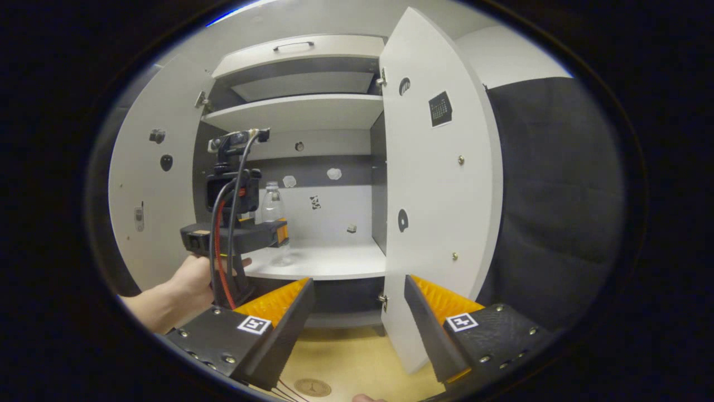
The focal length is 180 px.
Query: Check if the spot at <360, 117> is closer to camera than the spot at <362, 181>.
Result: yes
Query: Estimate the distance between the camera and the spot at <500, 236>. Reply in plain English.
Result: The spot at <500, 236> sits about 0.752 meters away.
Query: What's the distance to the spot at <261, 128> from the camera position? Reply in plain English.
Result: It's 0.488 meters away.
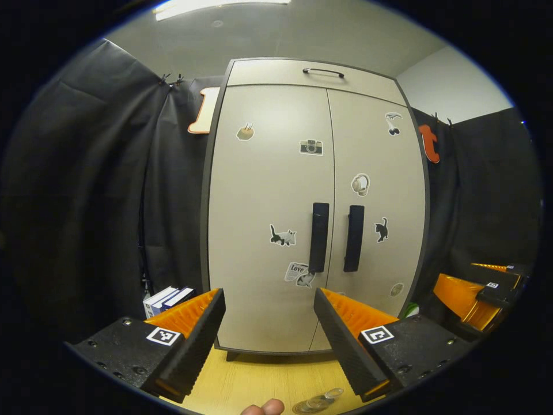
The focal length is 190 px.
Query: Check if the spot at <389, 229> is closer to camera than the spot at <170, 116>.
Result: yes
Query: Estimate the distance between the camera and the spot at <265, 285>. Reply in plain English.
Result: The spot at <265, 285> sits about 0.333 meters away.
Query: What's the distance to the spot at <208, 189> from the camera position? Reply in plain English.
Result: It's 0.339 meters away.
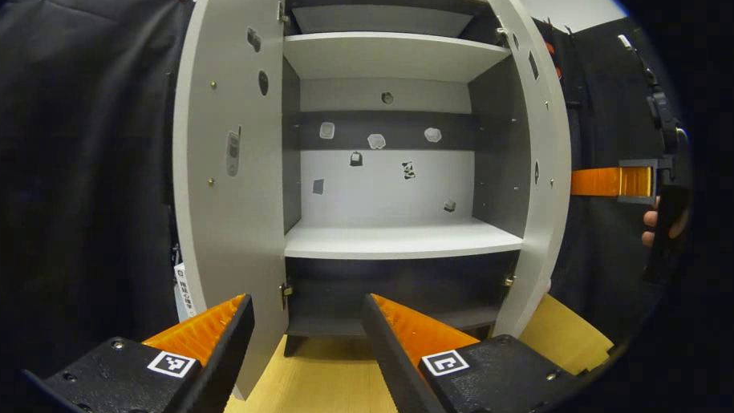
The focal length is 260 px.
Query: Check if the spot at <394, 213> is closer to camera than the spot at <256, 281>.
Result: no
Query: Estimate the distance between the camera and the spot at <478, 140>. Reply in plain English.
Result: The spot at <478, 140> sits about 0.659 meters away.
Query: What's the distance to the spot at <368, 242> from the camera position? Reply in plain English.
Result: It's 0.486 meters away.
